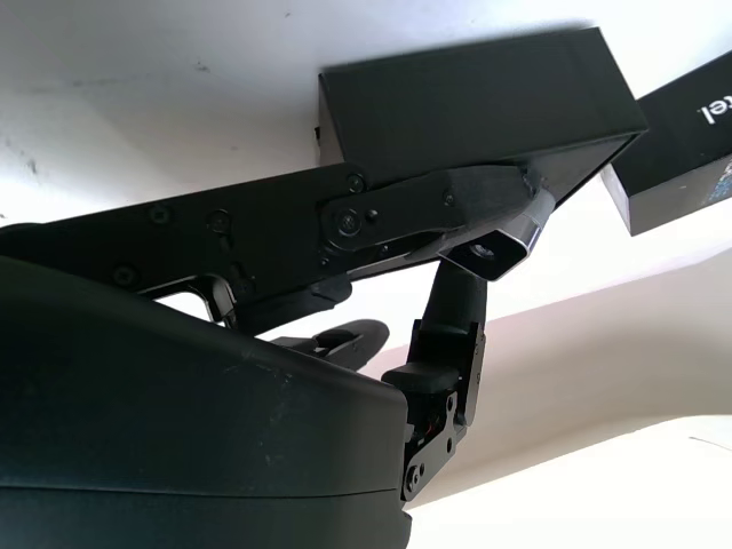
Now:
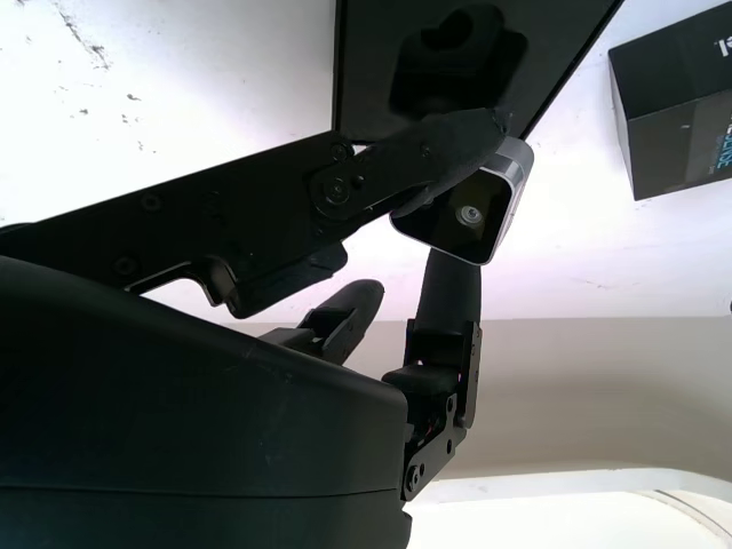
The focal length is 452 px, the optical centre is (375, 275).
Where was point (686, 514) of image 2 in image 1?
[705, 449]
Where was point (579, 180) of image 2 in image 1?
[567, 216]
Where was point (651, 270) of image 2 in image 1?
[633, 251]
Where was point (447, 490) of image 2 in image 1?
[483, 491]
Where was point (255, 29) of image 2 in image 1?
hidden
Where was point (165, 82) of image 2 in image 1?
hidden
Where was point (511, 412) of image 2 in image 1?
[522, 395]
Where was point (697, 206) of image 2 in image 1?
hidden
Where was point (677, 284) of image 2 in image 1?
[656, 253]
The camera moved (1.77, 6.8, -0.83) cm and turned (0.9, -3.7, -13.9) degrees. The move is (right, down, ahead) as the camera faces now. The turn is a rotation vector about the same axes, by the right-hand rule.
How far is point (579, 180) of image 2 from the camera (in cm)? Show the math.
Same point in image 1: (567, 216)
Lens distortion: small
Without the rotation = (567, 216) rotated by (-0.9, 3.7, 13.9) degrees = (610, 274)
Shift in y = 274 - 180 = 94 px
Pixels from centre = 274 - 275 = -1 px
Depth = (focal length × move down - pixels from centre × move ahead) / shift = (452 × 6.8 - (-1) × (-0.83)) / 94 = (3073.6 - 0.83) / 94 = 3072.77 / 94 = 32.7 cm
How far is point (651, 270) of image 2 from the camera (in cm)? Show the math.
Same point in image 1: (633, 251)
Lens distortion: small
Without the rotation = (633, 251) rotated by (-0.9, 3.7, 13.9) degrees = (670, 326)
Shift in y = 326 - 270 = 56 px
Pixels from centre = 326 - 275 = 51 px
Depth = (focal length × move down - pixels from centre × move ahead) / shift = (452 × 6.8 - 51 × (-0.83)) / 56 = (3073.6 - (-42.33)) / 56 = 3115.93 / 56 = 55.6 cm
